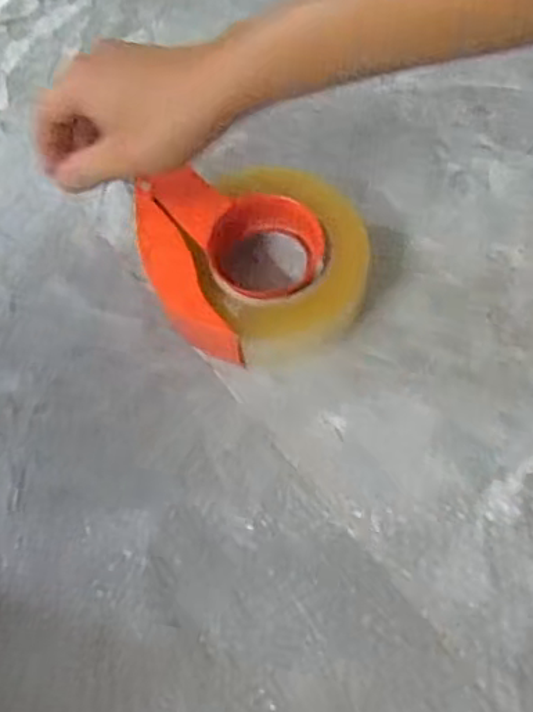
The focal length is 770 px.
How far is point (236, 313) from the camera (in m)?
0.507
